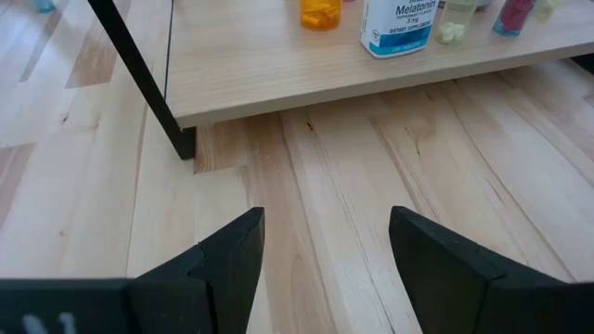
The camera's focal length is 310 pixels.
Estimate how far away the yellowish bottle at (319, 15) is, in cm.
27.8
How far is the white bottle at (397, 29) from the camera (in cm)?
23.4
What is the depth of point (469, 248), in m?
0.073
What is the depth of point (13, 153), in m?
0.260
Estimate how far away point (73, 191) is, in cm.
23.5
